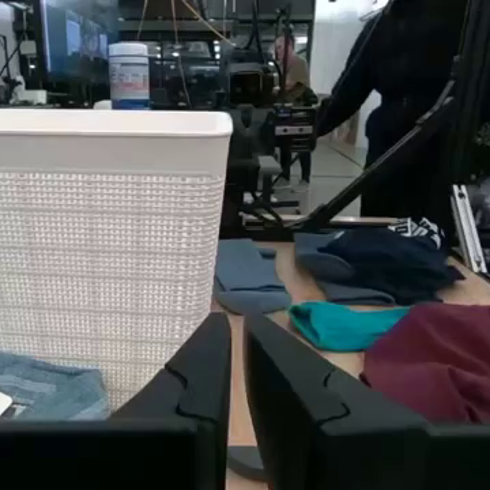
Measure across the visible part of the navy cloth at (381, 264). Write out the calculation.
True span ≈ 18.0 cm
Edge pixels: (318, 251), (458, 280)
Span in pixels = √((458 - 318)² + (280 - 251)²) = 143 px
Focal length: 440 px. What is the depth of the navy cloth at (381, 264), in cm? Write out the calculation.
Distance = focal length × true span / span in pixels = 440 × 18.0 / 143 = 55.4 cm
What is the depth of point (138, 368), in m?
0.323
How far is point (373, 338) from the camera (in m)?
0.442
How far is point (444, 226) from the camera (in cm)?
73.0
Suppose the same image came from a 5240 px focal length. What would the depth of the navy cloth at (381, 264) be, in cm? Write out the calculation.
Distance = focal length × true span / span in pixels = 5240 × 18.0 / 143 = 659.6 cm
